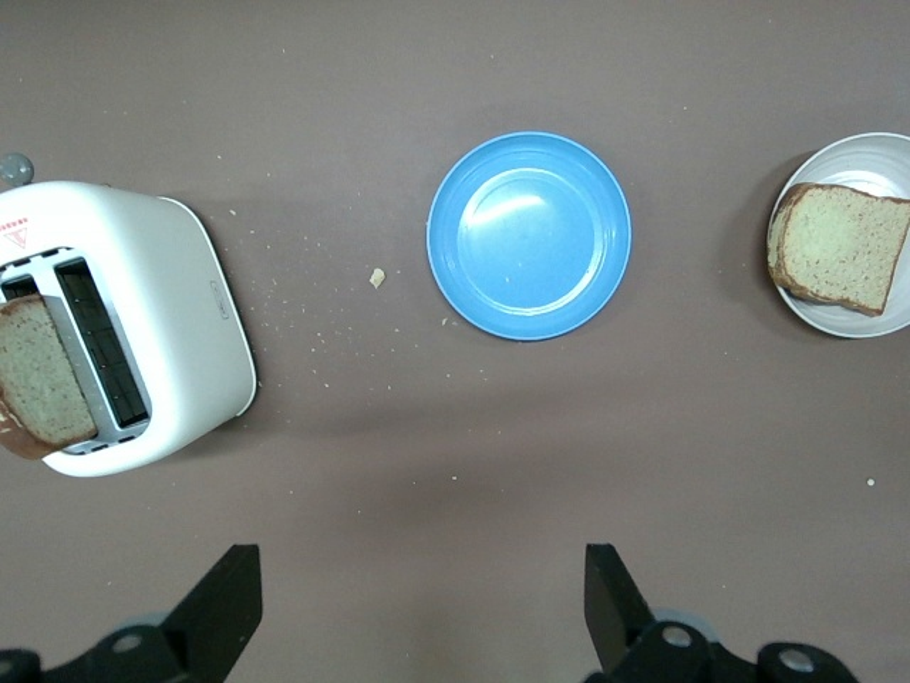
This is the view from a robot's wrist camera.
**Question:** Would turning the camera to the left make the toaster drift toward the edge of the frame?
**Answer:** no

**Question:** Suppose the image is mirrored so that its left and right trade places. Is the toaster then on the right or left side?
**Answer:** right

